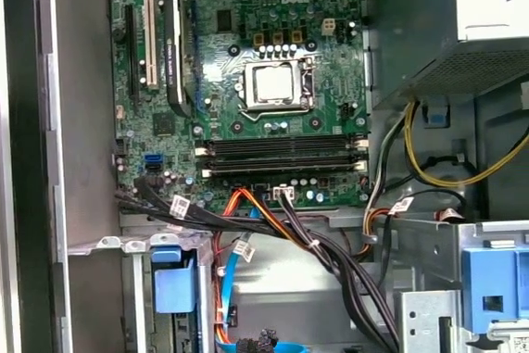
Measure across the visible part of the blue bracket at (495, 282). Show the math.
Physical size ≈ 3.9 cm
Opposite edges: (495, 249), (495, 321)
Size in pixels = 321 − 249 = 72 px
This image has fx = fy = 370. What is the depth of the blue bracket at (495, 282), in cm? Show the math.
Distance from the camera = focal length × physical size ÷ size in pixels = 370 × 3.9 ÷ 72 = 20.0 cm
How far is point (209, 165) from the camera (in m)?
0.343
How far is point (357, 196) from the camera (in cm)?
35.2
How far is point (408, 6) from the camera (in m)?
0.272
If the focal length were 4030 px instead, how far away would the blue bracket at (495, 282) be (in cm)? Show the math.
Distance from the camera = focal length × physical size ÷ size in pixels = 4030 × 3.9 ÷ 72 = 218.3 cm
